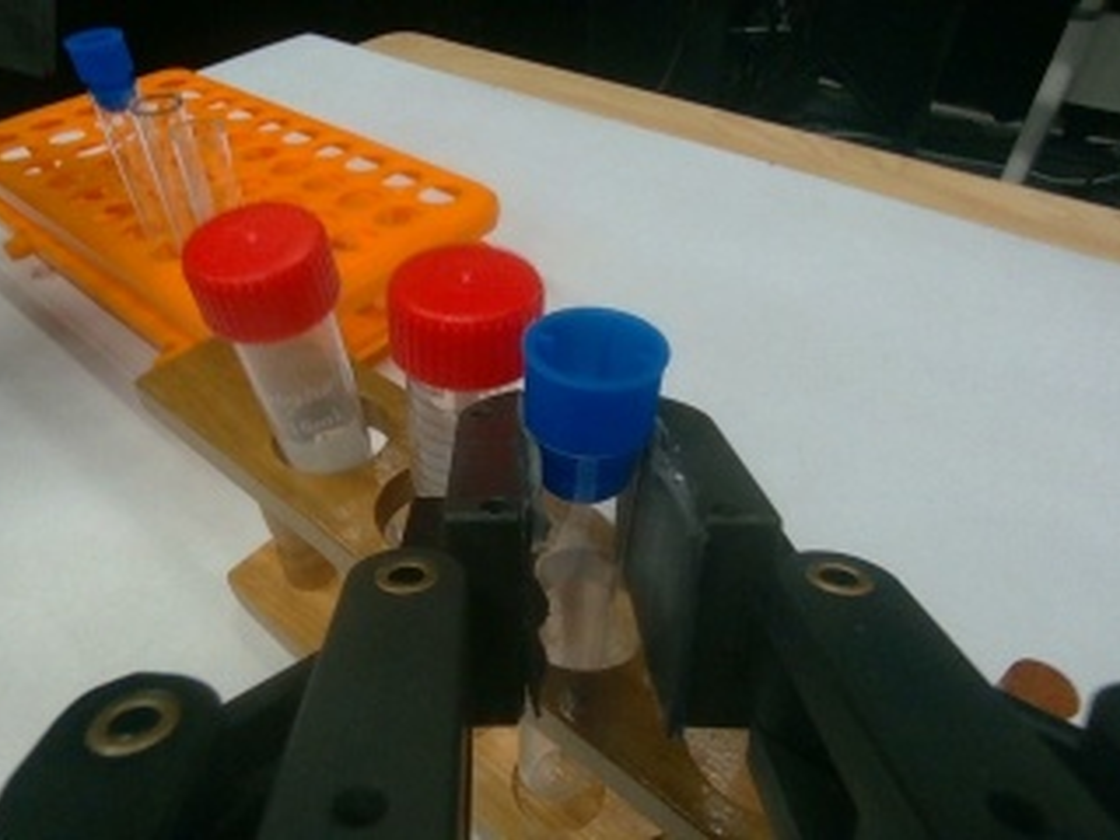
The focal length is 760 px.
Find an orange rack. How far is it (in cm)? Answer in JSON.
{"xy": [397, 208], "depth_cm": 29.0}
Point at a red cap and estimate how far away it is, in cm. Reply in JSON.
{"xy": [463, 288], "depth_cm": 9.7}
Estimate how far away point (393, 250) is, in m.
0.267
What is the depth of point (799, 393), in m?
0.275
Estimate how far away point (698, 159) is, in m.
0.415
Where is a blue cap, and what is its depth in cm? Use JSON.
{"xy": [593, 348], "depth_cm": 7.6}
